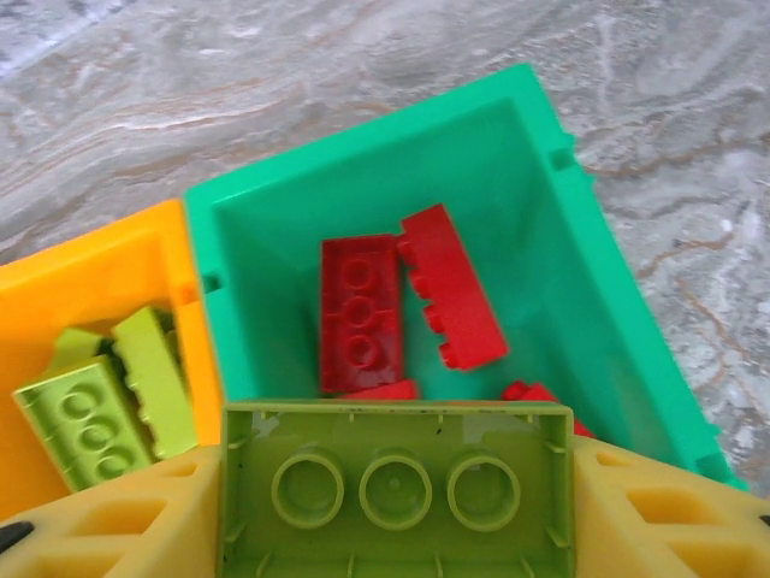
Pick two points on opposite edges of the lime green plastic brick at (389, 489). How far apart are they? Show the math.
Physical size ≈ 5.8 cm
Edges: (223, 489), (570, 489)
Apparent size = 570 − 223 = 347 px
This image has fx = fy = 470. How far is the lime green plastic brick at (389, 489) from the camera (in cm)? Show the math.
Distance from the camera = focal length × physical size / apparent size = 470 × 5.8 / 347 = 7.9 cm
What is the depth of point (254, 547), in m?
0.078
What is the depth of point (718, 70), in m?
0.213
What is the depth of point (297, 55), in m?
0.256
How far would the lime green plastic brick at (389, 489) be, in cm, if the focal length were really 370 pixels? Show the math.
Distance from the camera = focal length × physical size / apparent size = 370 × 5.8 / 347 = 6.2 cm
